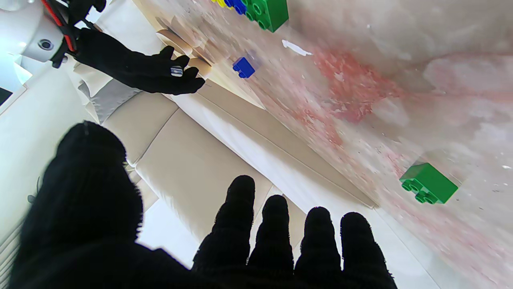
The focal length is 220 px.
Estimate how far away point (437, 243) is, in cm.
35.3
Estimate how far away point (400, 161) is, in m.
0.23
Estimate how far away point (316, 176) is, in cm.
50.2
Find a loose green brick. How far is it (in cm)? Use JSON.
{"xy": [429, 184], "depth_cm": 19.2}
